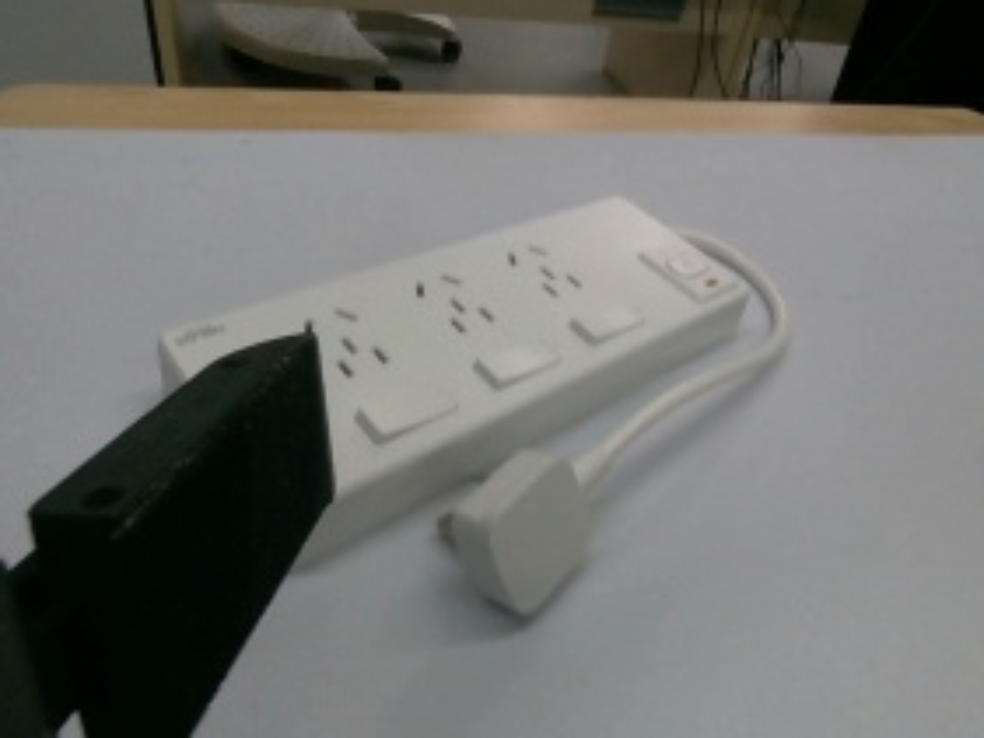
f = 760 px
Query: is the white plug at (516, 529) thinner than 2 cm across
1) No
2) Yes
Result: 1
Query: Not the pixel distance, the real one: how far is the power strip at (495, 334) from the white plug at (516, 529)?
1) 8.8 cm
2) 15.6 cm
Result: 1
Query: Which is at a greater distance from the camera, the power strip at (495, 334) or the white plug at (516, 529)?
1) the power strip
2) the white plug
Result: 1
